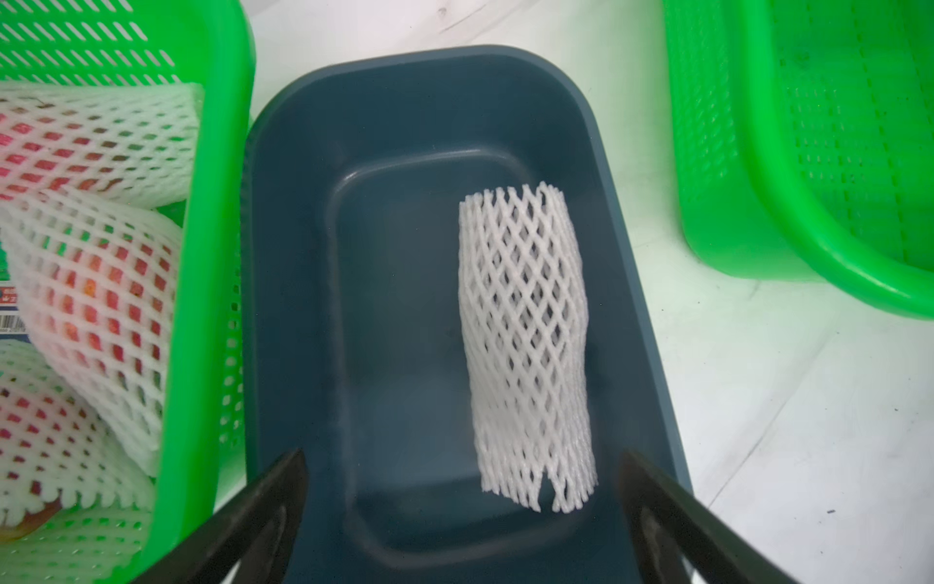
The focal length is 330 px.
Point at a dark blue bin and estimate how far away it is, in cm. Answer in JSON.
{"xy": [381, 138], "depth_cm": 19.2}
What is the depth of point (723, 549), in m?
0.06
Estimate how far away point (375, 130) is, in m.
0.18
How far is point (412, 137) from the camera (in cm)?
19.5
